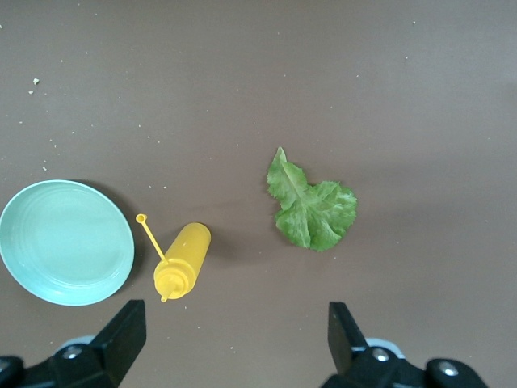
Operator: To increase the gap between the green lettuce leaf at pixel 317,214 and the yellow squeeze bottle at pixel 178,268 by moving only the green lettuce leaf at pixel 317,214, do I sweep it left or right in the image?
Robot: right
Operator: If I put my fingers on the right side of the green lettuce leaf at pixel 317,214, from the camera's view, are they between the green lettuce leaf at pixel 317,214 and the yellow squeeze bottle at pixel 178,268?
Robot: no
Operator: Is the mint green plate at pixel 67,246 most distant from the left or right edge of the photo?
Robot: right
